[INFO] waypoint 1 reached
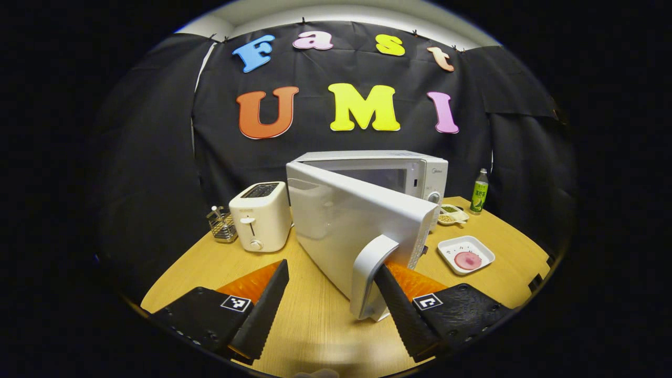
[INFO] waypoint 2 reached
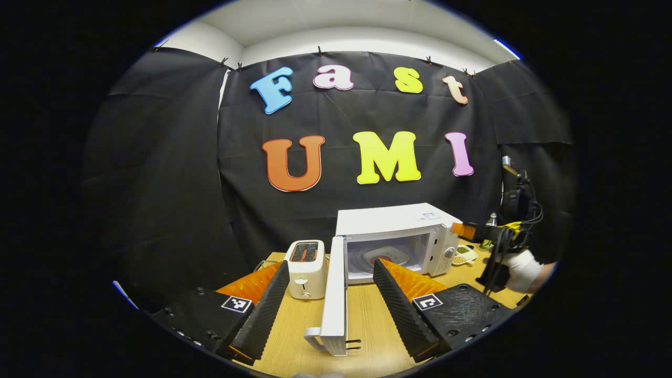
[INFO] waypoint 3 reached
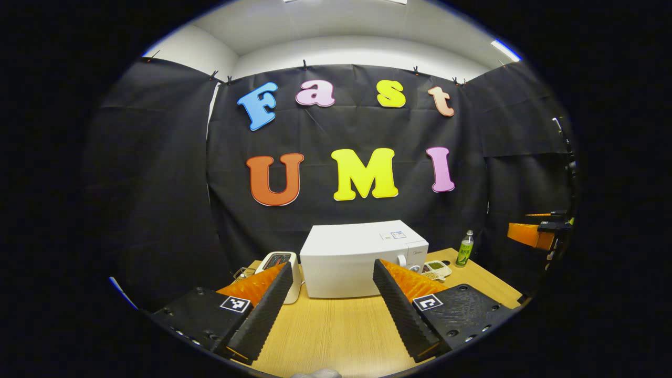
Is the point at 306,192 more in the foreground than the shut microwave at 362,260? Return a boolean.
false

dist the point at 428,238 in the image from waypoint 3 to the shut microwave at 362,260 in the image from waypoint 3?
24.0 inches

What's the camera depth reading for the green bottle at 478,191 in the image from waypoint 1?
17.8 inches

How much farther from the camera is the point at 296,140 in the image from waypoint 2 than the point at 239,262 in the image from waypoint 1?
16.4 inches

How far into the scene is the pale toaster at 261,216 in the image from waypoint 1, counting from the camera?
13.2 inches

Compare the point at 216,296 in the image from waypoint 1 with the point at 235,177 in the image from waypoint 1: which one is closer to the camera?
the point at 216,296 in the image from waypoint 1

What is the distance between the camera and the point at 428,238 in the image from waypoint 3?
32.3 inches

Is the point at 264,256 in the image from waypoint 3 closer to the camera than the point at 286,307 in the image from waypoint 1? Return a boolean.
false

